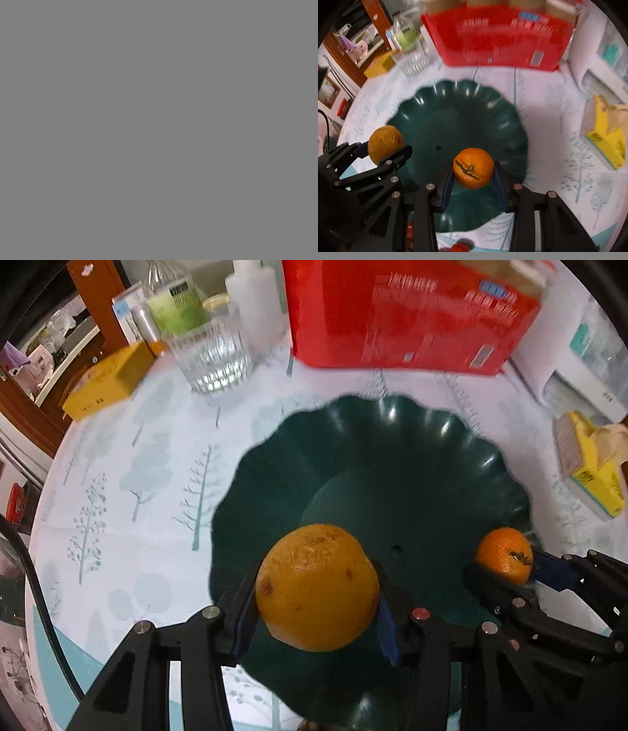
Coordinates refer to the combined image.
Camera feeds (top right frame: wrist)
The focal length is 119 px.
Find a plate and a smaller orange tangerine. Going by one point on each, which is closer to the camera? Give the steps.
Plate: pixel (453, 116), depth ~ 18.7 cm
Smaller orange tangerine: pixel (473, 168), depth ~ 9.5 cm
Comparison: 9.5 < 18.7
Closer: smaller orange tangerine
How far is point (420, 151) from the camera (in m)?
0.17
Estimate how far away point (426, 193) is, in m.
0.07
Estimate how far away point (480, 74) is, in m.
0.23
